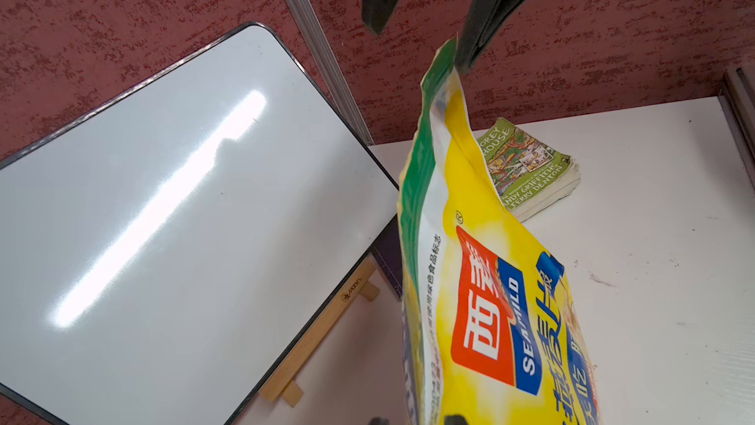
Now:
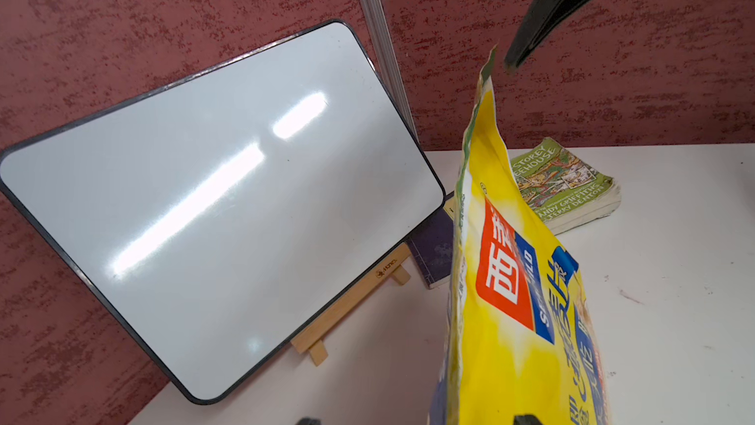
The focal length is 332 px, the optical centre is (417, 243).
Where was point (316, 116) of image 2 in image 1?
[246, 138]
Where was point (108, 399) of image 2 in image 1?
out of view
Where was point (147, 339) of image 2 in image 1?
out of view
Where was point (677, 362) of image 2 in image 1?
[653, 345]
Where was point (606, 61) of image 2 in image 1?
[549, 29]
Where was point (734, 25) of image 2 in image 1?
out of view
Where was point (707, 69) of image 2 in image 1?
[647, 27]
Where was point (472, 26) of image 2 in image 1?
[407, 6]
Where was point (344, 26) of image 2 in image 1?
[263, 29]
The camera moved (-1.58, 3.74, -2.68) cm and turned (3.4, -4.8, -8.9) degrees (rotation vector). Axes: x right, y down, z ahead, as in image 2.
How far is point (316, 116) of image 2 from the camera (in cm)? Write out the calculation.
Same point in image 1: (246, 138)
Lens distortion: small, but non-square pixels can throw off triangulation
Estimated depth ≈ 44.5 cm
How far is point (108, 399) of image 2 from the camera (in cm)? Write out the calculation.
Same point in image 1: out of view, so can't triangulate
Estimated depth ≈ 44.4 cm
